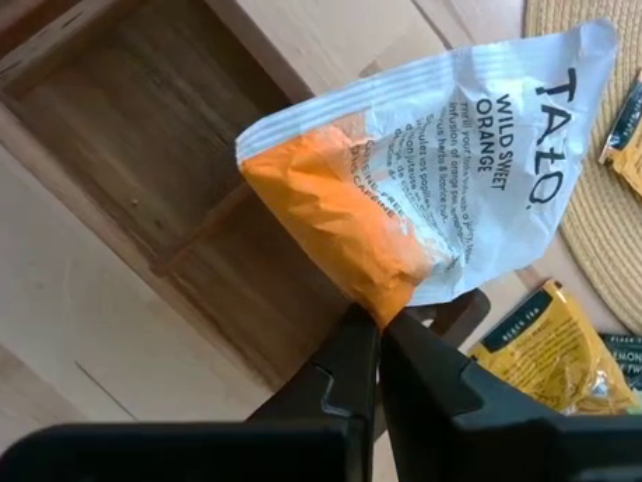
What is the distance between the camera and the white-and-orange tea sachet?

4 inches

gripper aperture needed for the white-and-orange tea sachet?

3 inches

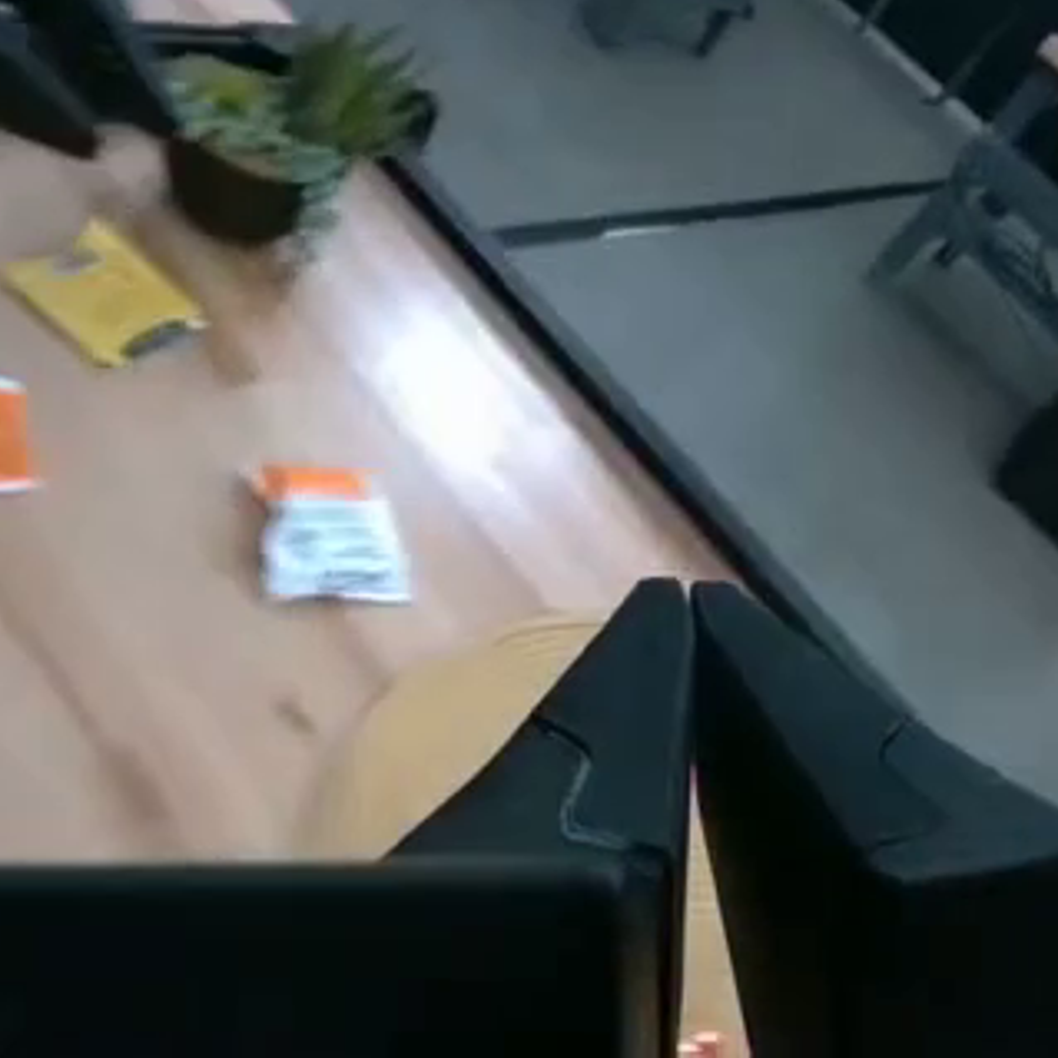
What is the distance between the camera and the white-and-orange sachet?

19 inches

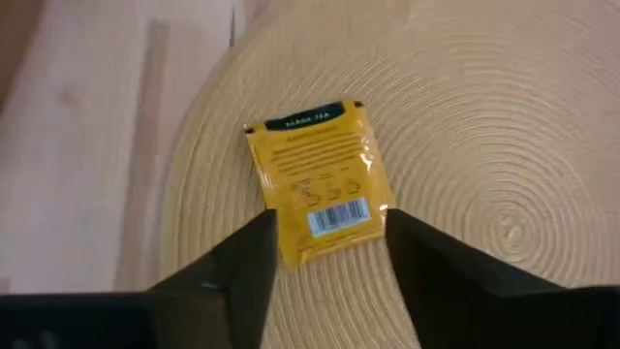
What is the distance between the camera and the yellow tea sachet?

6 inches

